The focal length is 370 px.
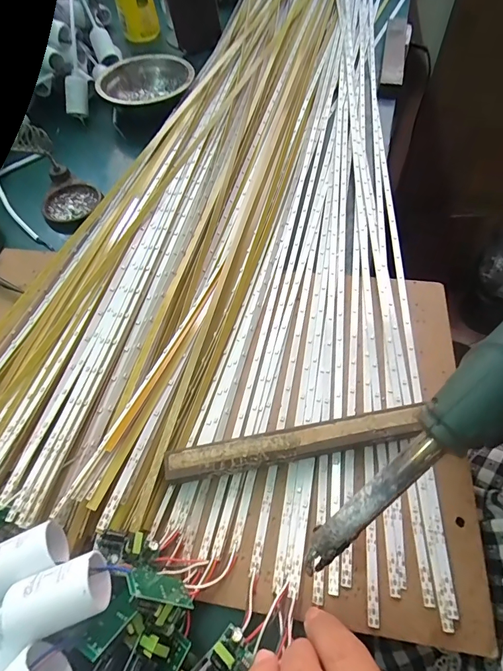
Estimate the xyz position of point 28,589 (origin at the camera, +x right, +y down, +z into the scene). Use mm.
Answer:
(-109, 123, 182)

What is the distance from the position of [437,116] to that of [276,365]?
681mm

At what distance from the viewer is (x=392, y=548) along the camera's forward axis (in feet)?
0.762

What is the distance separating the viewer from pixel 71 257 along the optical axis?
37.3cm

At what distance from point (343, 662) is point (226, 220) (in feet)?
1.158

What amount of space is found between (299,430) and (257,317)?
110mm

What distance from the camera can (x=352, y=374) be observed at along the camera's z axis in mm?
298

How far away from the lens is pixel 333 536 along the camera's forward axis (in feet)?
0.632

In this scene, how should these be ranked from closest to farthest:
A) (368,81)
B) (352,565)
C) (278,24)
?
1. (352,565)
2. (368,81)
3. (278,24)

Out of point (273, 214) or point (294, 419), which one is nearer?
point (294, 419)

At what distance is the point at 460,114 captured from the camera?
67.4 centimetres

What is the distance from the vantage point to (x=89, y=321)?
30.4 cm

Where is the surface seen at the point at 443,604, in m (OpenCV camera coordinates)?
(0.110, 0.154, 0.214)

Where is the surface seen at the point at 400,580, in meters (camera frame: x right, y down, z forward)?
(0.089, 0.146, 0.223)

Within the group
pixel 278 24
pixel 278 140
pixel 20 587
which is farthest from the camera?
pixel 278 24

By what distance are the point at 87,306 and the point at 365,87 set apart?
443 millimetres

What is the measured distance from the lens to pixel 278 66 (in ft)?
1.688

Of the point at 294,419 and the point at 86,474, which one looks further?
the point at 294,419

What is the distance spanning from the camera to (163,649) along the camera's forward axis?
0.643ft

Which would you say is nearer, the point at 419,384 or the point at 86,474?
the point at 86,474

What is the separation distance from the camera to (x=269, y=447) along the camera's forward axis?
0.828 feet

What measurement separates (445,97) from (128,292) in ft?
2.138

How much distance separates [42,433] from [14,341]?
115 mm
